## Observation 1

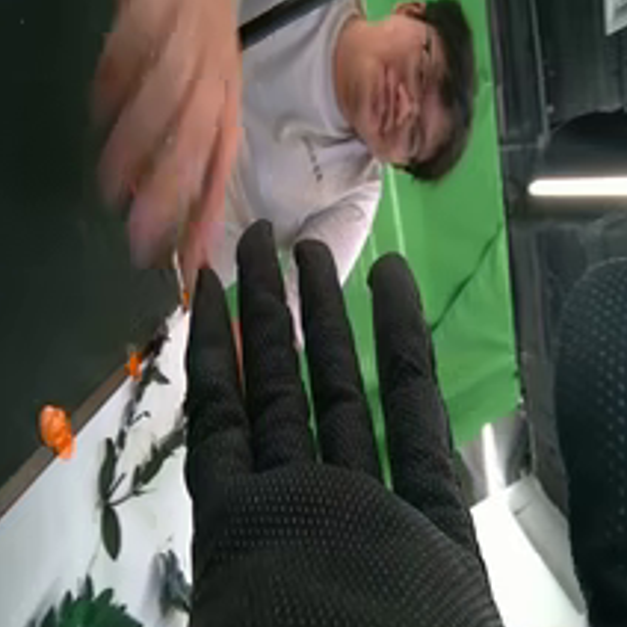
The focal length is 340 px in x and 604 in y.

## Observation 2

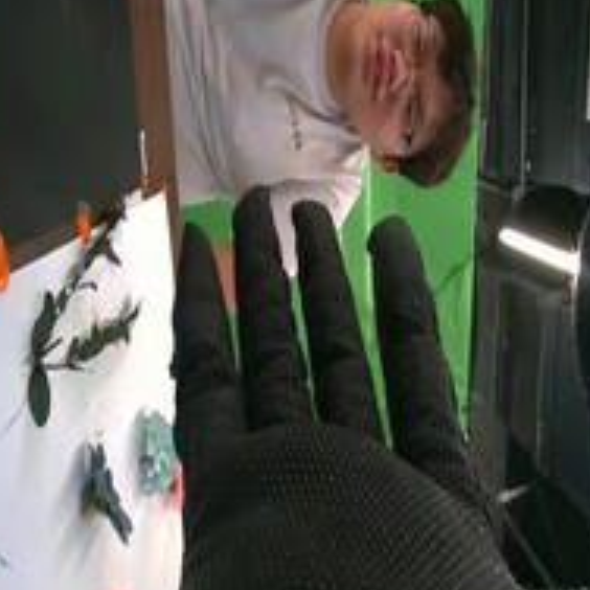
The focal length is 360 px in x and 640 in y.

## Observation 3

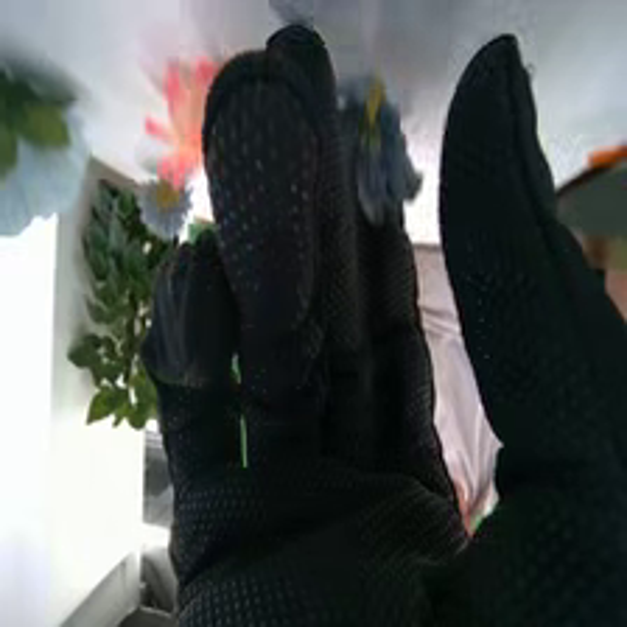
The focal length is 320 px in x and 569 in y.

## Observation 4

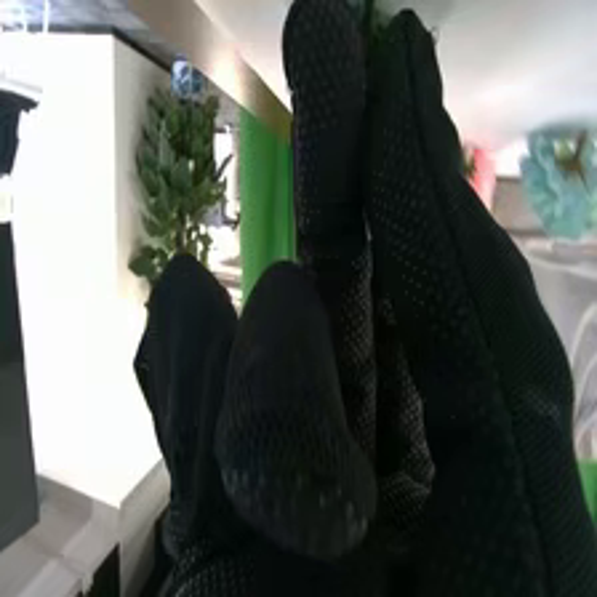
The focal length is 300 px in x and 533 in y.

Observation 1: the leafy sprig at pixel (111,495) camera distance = 0.208 meters
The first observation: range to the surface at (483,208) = 1.267 meters
